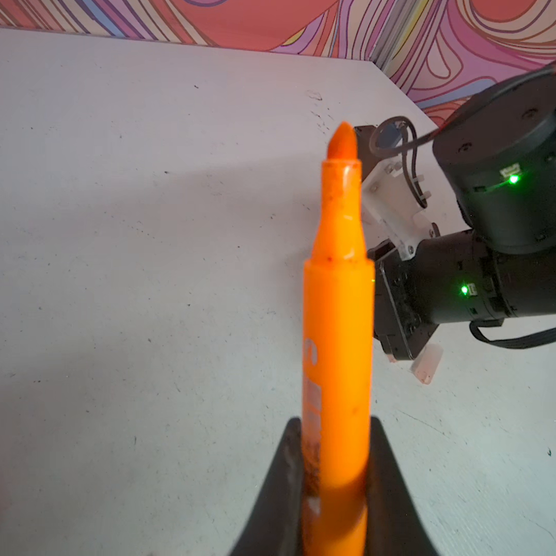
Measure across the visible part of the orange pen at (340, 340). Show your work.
Real size ≈ 1.3 cm
Edge pixels: (303, 340), (371, 341)
Size in pixels = √((371 − 303)² + (341 − 340)²) = 68 px
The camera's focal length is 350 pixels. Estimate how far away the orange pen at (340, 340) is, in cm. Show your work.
Distance from the camera = focal length × real size ÷ size in pixels = 350 × 1.3 ÷ 68 = 6.7 cm
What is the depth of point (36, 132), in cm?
30.1
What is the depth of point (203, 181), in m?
0.348
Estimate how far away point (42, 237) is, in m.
0.249
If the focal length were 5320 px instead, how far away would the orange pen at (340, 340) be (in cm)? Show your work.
Distance from the camera = focal length × real size ÷ size in pixels = 5320 × 1.3 ÷ 68 = 101.7 cm
